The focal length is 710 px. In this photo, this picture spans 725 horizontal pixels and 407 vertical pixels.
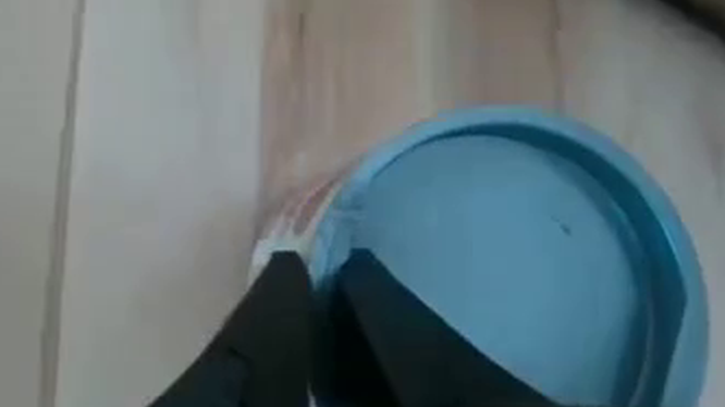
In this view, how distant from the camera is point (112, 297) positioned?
152 mm

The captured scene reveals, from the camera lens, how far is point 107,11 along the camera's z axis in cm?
15.9

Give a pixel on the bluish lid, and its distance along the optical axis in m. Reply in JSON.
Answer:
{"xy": [514, 270], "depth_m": 0.113}

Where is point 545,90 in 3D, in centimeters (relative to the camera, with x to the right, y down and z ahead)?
(4.5, -2.9, 18.6)

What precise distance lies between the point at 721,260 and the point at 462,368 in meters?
0.144

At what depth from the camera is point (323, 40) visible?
0.566 feet

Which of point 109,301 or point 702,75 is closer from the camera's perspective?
point 109,301

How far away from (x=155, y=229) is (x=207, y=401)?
103mm

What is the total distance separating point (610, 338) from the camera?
117mm

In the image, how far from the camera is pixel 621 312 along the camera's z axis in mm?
118

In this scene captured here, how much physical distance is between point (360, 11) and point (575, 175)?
0.081 m

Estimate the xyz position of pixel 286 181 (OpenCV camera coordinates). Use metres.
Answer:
(-0.018, -0.005, 0.166)

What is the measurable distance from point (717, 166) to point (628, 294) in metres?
0.094

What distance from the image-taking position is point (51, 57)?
155 mm

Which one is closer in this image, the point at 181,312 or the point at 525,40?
the point at 181,312

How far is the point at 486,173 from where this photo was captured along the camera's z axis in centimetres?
11.3

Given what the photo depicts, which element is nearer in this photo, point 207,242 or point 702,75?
point 207,242

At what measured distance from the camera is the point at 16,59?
15.2cm
